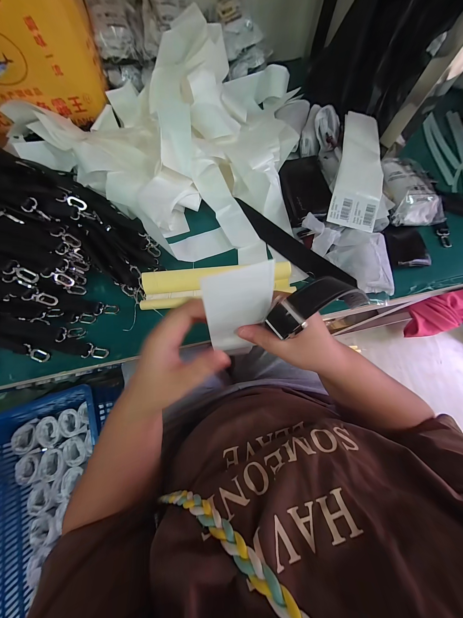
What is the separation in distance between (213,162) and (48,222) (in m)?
0.32

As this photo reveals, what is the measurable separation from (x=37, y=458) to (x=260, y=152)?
4.092 ft

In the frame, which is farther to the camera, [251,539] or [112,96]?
[112,96]

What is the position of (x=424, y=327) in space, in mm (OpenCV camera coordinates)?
(915, 88, 990)

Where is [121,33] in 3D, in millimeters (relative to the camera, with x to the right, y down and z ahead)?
(-235, -586, 444)

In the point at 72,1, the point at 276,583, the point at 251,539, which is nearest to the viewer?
the point at 276,583

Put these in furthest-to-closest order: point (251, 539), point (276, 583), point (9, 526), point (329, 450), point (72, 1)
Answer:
point (9, 526) → point (72, 1) → point (329, 450) → point (251, 539) → point (276, 583)

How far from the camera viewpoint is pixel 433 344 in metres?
1.12

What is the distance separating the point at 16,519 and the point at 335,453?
116.4cm

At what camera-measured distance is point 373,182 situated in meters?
0.42

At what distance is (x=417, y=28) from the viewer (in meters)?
0.46

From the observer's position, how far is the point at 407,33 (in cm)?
46.6

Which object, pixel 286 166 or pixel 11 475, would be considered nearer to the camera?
pixel 286 166

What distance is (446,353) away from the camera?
1.10 m

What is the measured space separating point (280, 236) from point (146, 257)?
0.28m

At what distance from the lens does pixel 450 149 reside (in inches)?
21.51

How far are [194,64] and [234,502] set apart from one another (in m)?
0.70

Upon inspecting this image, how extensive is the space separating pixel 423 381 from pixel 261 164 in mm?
1269

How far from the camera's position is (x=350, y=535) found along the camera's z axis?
15.5cm

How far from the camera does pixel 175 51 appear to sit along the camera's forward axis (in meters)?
0.44

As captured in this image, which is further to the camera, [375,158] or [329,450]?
[375,158]

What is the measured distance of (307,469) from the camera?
19.3cm

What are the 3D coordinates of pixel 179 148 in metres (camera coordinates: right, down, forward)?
(-0.094, -0.291, 0.379)
